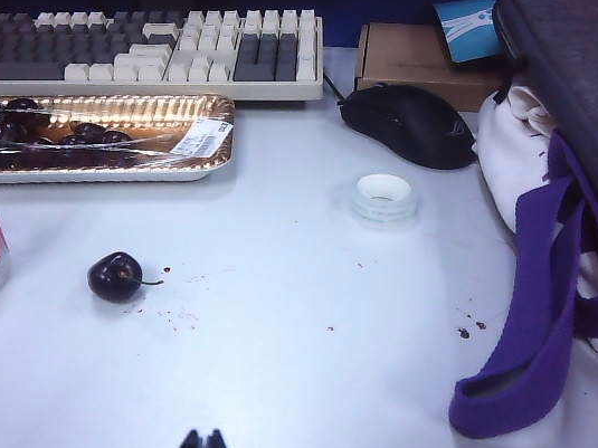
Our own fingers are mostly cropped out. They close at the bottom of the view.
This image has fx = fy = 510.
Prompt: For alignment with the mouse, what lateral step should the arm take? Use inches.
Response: 5.1 inches right

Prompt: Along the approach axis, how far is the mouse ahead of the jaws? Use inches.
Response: 13.4 inches

